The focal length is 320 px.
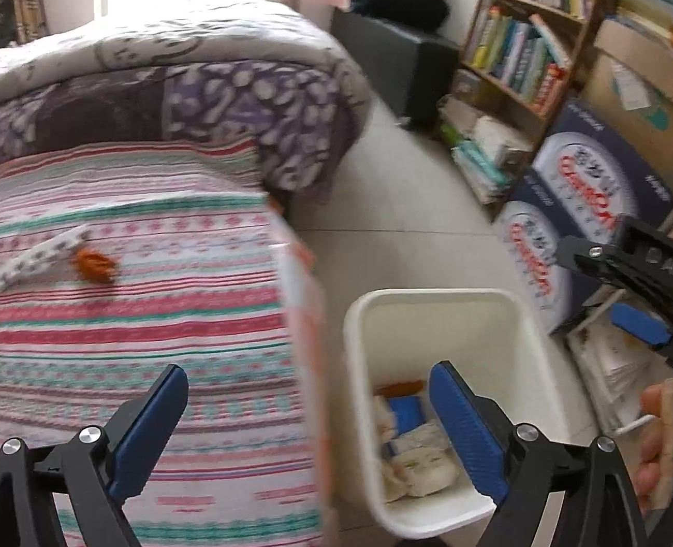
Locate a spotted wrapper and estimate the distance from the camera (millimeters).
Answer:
(44, 257), 227 millimeters

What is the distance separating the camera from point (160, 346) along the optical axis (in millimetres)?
225

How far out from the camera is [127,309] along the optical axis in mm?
236

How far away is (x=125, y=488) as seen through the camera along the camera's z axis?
52 mm

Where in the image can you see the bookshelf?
(523,42)

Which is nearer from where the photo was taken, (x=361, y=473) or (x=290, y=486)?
(x=290, y=486)

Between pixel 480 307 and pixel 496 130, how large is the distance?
2.406 ft

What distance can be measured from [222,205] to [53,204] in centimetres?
23.8

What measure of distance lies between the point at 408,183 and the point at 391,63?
62.5 centimetres

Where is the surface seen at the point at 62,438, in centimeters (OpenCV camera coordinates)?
(-21.0, 12.9, 15.3)

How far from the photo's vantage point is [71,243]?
24.7 centimetres

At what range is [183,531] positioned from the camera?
0.472ft

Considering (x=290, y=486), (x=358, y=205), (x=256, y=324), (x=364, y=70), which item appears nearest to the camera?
(x=290, y=486)

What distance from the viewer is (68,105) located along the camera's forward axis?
33.1 cm

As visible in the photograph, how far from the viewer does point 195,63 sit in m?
0.40

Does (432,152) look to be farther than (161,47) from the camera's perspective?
Yes

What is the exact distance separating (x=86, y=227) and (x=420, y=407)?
0.52m

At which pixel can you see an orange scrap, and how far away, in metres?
(97, 265), 0.239 metres

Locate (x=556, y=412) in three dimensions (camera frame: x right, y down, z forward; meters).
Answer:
(0.237, 0.143, 0.255)

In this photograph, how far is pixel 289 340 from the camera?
25.2 centimetres
